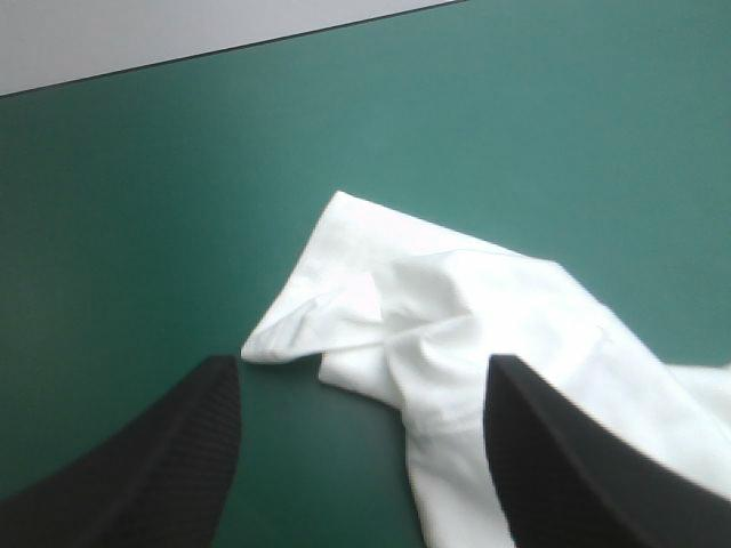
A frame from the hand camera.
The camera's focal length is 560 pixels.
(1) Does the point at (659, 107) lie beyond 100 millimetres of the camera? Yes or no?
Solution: yes
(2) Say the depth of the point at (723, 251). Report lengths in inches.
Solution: 10.6
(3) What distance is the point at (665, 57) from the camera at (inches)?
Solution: 12.4
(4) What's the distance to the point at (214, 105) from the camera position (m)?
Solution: 0.296
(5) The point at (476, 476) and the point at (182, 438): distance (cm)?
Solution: 15.4
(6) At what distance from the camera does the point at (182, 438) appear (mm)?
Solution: 86
